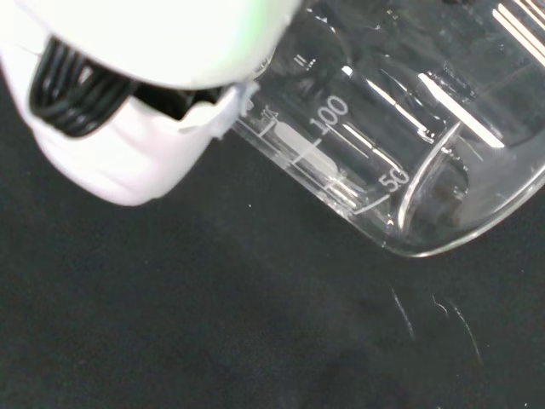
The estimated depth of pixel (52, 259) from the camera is 0.225 meters.
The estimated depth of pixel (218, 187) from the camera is 0.249 meters.
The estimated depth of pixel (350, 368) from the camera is 0.248 meters.
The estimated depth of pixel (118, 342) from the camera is 0.225 meters.
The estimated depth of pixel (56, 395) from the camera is 0.215 meters.
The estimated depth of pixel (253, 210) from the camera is 0.252 meters.
